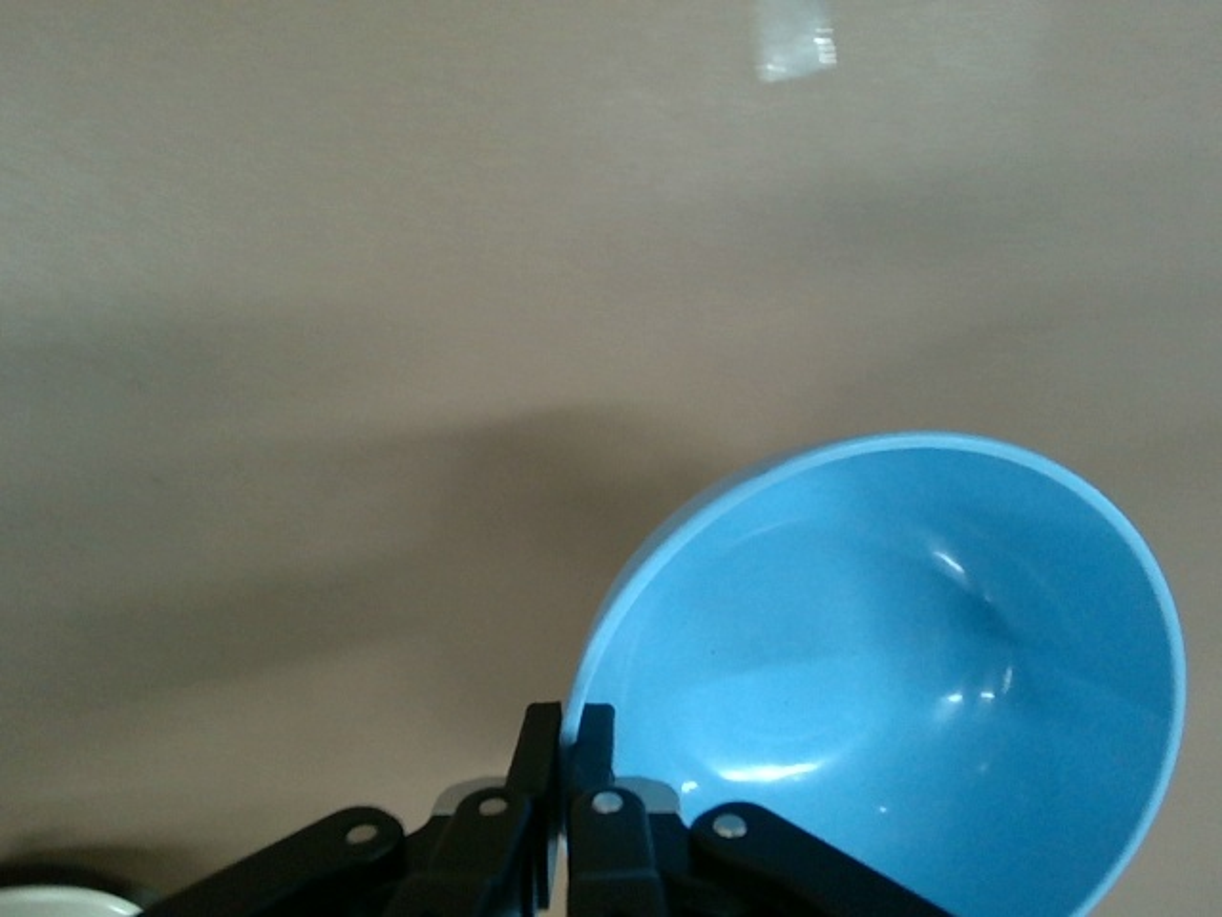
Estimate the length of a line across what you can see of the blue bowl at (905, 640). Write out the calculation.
True size ≈ 11.0 cm
Opposite edges: (632, 560), (1176, 745)
Size in the image = sqrt((1176 - 632)^2 + (745 - 560)^2) = 575 px
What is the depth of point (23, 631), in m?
0.247
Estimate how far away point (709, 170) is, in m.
0.243
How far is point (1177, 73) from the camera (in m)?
0.263
